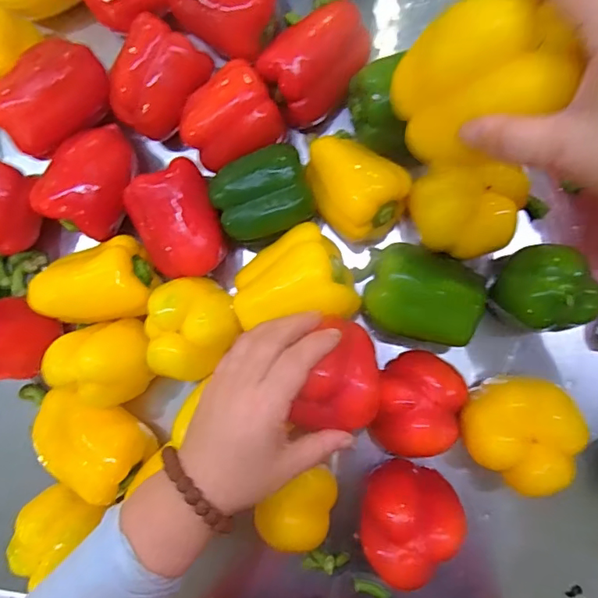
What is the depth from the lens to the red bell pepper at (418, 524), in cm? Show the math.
Edges: (408, 460), (408, 590)
Actual span across the line of sight ≈ 10.5 cm
Span in pixels = 590 - 460 = 130 px
Focal length ≈ 500 px
Depth = focal length * actual span / span in pixels = 500 * 10.5 / 130 = 40.4 cm
